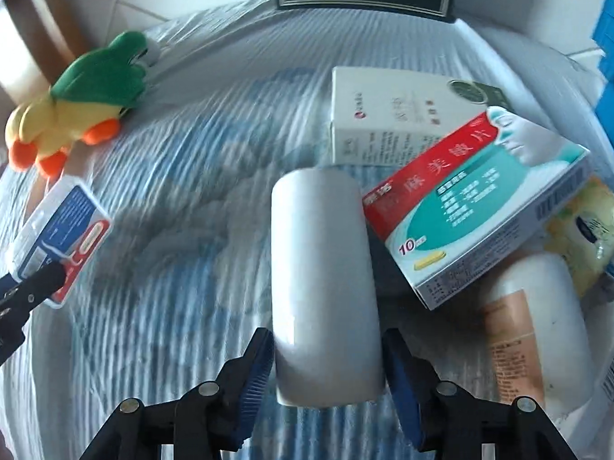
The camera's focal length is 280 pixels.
If we want the white bottle at column 542, row 315 and the white cylinder at column 324, row 284 less likely to touch, which way should the white bottle at column 542, row 315 be nudged sideways in the picture, left or right?
Right.

If a divider were set up midway between the white cylinder at column 324, row 284 and the white bottle at column 542, row 315, which compartment would the white cylinder at column 324, row 284 end up in, from the camera's view: left or right?
Left.

